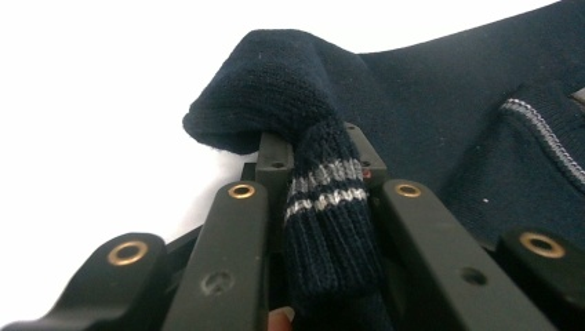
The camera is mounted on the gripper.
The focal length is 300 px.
**Question:** Order the surface at <286, 113> and the ribbed cuff at <324, 200> by distance to the camera: which is closest? Answer in a sentence.
**Answer:** It looks like the ribbed cuff at <324, 200> is nearer.

**Question:** Distance from camera to the surface at <120, 33> minus distance to the surface at <40, 76>: what is it? Tell me briefly.
**Answer:** Just about 1.0in.

**Question:** From where this photo was taken, how far away is the surface at <115, 58>? Tell me briefly.
**Answer:** About 6.8in.

**Question:** please estimate depth for the surface at <95, 269>
Tell me briefly.
**Answer:** Maybe 2.2in.

**Question:** Which one's nearer, the surface at <146, 254> or the surface at <369, 155>? Tell me briefly.
**Answer:** The surface at <146, 254>, by the look of it.

